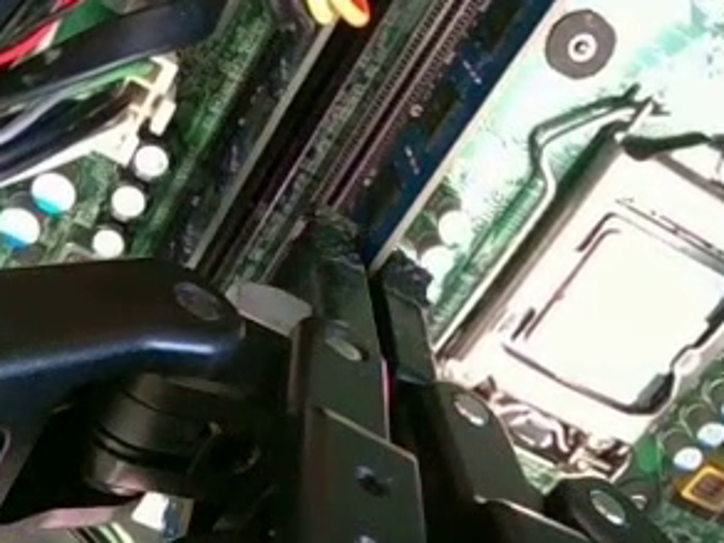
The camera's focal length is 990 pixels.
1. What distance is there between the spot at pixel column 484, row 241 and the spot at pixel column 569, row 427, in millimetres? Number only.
47
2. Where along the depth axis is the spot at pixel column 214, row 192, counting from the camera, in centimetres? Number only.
17.0
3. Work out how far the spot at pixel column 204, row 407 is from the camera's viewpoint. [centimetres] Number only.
10.8
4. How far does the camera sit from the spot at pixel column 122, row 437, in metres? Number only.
0.106
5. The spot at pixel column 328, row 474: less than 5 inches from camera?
yes
